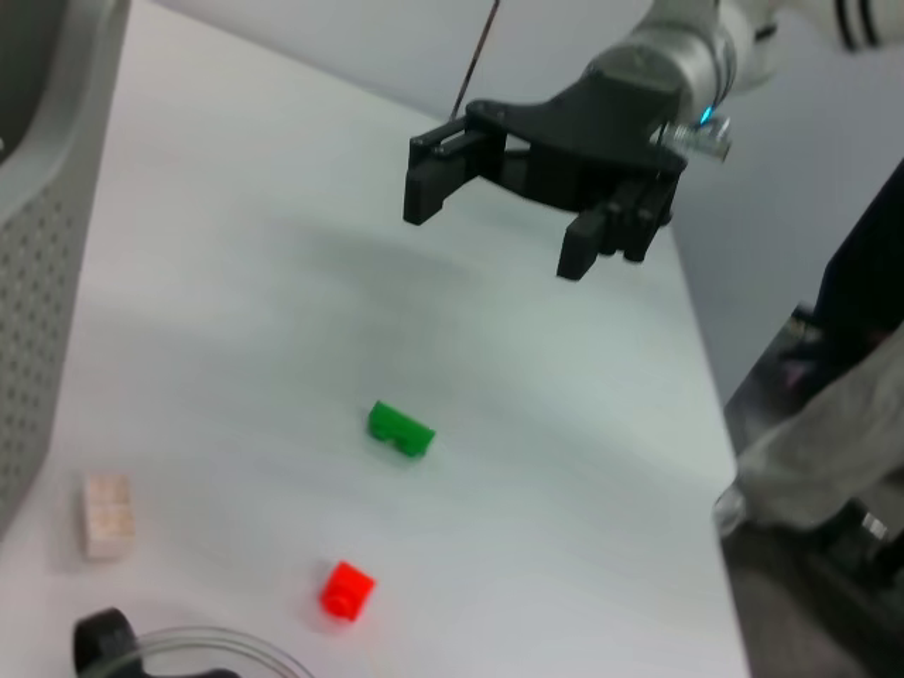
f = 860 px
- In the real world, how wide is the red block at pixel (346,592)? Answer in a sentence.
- I'd put it at 1.5 centimeters.
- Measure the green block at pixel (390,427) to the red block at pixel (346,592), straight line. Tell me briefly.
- Approximately 10.1 centimeters.
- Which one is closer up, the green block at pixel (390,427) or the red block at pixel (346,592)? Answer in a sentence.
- I'd say the red block.
